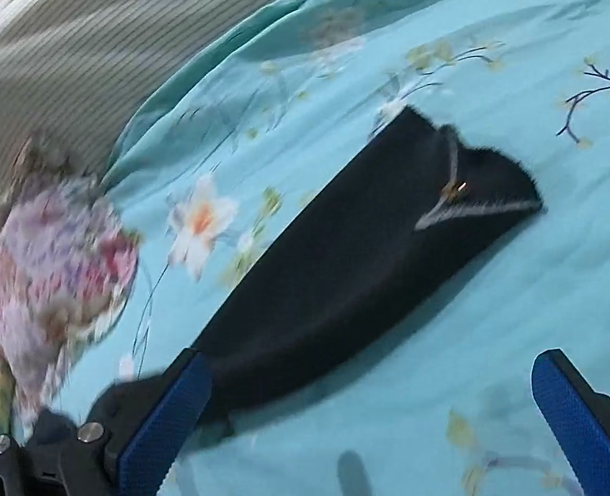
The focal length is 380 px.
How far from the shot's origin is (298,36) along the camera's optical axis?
0.347 meters

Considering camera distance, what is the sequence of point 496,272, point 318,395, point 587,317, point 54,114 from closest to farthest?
point 587,317, point 496,272, point 318,395, point 54,114

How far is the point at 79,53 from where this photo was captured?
368 millimetres

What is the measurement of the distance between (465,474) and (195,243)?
0.302m

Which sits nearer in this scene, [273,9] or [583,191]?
[583,191]

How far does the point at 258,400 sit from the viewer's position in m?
0.202

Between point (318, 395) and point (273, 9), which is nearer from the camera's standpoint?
point (318, 395)

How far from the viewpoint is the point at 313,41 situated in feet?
1.142

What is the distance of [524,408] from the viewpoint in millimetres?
116

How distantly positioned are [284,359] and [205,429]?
111 mm

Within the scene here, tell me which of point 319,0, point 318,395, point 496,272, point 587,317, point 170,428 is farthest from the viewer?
point 319,0

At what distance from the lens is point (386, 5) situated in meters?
0.305

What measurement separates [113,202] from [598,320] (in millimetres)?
518

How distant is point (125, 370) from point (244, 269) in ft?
0.635

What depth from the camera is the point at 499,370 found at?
0.425 ft

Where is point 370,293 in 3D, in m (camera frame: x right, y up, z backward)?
(0.029, -0.020, -0.167)

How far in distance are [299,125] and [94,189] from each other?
33.0cm

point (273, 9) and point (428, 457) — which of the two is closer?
point (428, 457)

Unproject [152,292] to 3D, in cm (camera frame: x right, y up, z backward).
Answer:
(-16.2, -4.6, -37.8)

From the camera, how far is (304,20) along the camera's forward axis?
13.21 inches

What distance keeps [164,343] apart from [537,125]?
328mm

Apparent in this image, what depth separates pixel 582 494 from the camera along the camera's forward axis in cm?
8.5

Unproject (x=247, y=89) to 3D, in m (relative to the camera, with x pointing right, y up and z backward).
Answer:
(-0.065, 0.163, -0.373)
